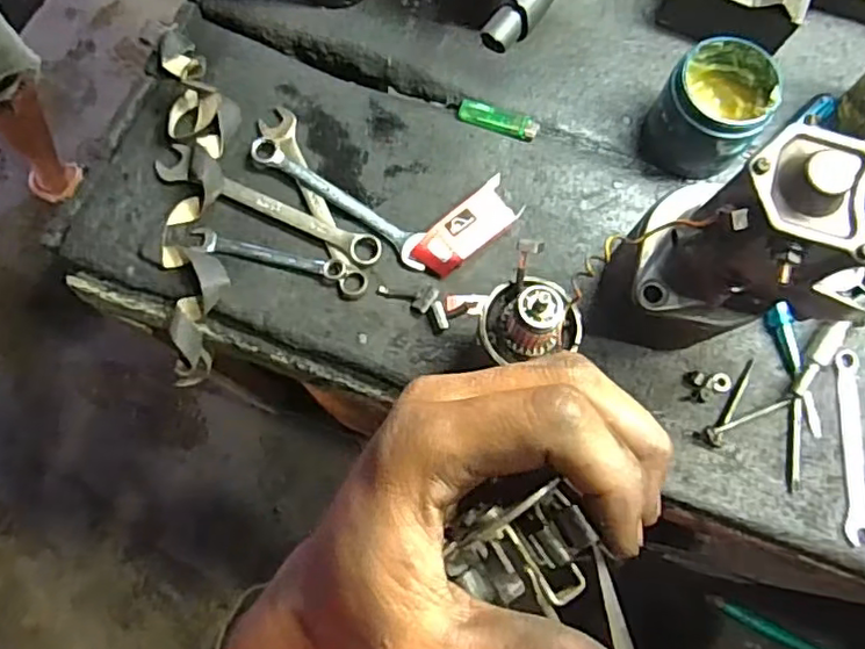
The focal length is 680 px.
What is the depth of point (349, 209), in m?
0.618
